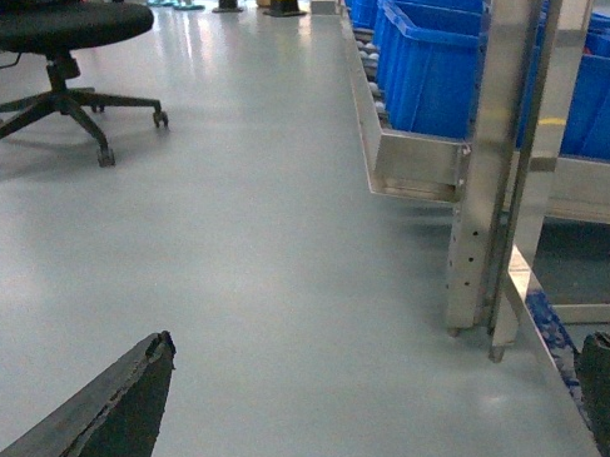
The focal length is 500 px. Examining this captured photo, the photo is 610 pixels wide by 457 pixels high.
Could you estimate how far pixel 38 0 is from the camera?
175.2cm

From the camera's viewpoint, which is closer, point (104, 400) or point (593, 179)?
point (104, 400)

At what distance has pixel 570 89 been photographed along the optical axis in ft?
2.005

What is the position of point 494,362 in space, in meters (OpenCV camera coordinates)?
(0.330, 0.235, 0.856)

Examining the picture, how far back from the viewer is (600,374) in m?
0.088

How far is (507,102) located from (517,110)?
0.022m

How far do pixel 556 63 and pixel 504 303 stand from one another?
375 mm

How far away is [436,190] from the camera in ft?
2.716

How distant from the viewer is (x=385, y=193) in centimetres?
84.5

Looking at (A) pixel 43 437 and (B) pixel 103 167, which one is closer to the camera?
(A) pixel 43 437

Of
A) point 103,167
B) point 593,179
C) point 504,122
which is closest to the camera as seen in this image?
point 504,122

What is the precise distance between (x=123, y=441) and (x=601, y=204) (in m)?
0.915

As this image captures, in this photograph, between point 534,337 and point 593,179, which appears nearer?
point 534,337

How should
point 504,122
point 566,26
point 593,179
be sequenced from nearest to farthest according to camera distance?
point 566,26, point 504,122, point 593,179

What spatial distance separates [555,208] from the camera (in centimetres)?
82.9

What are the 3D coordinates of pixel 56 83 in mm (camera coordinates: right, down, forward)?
(-857, -503, 1767)

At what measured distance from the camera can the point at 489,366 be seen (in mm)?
851

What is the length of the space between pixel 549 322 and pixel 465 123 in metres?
0.337

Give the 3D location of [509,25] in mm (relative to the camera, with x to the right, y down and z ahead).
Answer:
(263, -261, 633)

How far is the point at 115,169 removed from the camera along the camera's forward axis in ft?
5.271

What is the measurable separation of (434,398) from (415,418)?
51 millimetres

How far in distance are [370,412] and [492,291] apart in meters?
0.297

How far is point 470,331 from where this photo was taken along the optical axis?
92.5cm
